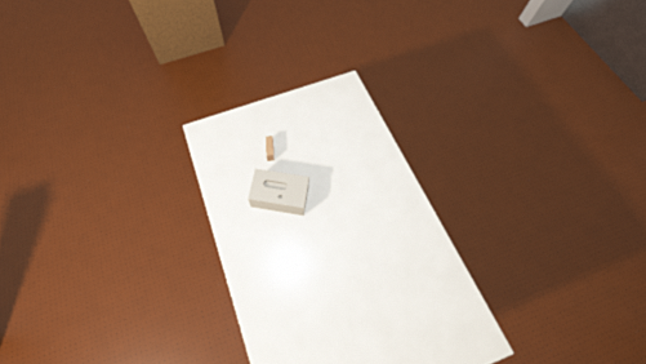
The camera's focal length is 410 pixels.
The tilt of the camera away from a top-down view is 23 degrees.
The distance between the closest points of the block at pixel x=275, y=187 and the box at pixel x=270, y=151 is 2.2 inches.
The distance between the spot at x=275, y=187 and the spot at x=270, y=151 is 4.6 inches.
